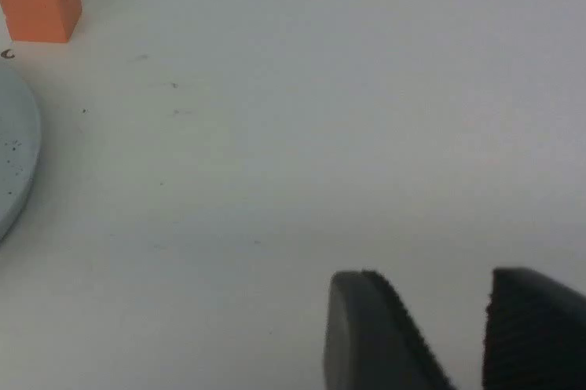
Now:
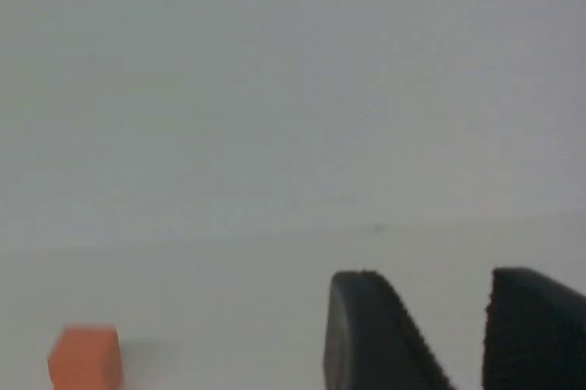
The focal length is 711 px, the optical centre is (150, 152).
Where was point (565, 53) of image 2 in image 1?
out of view
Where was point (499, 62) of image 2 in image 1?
out of view
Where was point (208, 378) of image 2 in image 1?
[173, 12]
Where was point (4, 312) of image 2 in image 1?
out of view
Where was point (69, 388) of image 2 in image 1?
[23, 20]
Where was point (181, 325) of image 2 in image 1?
out of view
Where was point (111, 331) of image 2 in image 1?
out of view
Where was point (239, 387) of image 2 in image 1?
[206, 19]
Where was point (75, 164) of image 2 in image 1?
out of view
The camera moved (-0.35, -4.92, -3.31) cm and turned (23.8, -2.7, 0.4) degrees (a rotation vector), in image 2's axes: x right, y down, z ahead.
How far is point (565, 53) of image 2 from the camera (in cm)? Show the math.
Same point in image 1: out of view, so can't triangulate
Depth by eye ~ 53.5 cm
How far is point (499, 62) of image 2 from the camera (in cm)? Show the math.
Same point in image 1: out of view, so can't triangulate
Depth by eye ~ 54.1 cm
